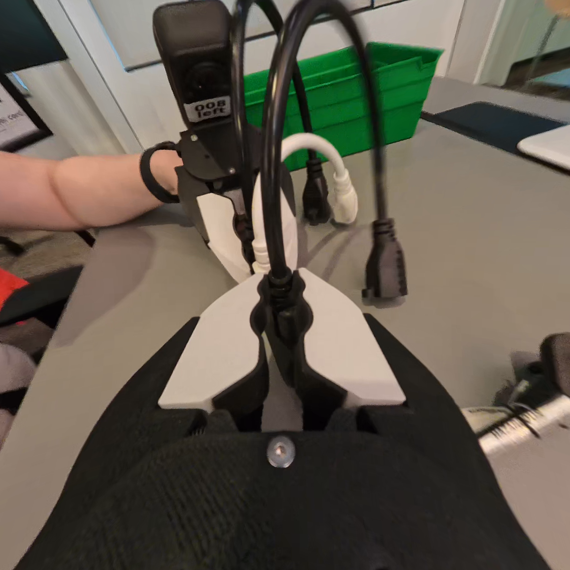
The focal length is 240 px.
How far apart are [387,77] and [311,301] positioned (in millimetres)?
369

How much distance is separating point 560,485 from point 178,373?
188mm

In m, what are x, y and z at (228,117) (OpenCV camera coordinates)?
(-0.049, -0.146, 0.208)

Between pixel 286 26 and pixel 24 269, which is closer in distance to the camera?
pixel 286 26

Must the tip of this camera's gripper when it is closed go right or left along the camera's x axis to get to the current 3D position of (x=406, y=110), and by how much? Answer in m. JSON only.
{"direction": "right", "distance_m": 0.181}

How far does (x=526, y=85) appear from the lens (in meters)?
2.34

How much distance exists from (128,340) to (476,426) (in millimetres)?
270

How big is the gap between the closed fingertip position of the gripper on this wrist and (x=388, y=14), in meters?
3.31

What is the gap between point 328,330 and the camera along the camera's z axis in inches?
3.43

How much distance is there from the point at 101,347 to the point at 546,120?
2.117ft

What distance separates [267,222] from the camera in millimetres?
110

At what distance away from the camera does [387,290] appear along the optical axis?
183mm

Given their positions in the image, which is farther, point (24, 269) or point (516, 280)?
point (24, 269)

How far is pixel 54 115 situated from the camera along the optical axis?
187.7cm

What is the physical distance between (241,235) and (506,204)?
0.28 metres

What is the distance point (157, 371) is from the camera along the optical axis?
7.2 cm

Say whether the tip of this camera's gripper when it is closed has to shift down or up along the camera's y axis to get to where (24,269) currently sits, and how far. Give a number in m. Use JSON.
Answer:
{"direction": "up", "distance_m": 0.102}

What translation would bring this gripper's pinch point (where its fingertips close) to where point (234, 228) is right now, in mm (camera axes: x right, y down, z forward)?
(-40, -40, 50)

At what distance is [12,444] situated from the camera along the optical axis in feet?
0.59

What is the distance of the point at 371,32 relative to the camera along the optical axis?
87.76 inches

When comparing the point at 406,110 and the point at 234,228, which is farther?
the point at 406,110

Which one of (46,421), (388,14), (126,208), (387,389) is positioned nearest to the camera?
(387,389)

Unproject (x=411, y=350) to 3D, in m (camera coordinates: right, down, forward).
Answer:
(0.091, 0.047, 0.173)

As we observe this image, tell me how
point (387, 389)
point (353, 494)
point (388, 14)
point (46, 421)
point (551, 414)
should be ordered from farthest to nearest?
point (388, 14) → point (46, 421) → point (551, 414) → point (387, 389) → point (353, 494)

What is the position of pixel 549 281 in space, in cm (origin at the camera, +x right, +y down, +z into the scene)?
(20.9, -0.3, 18.9)

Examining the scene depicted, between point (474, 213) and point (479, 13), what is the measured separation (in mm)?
3430

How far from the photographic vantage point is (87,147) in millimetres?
2070
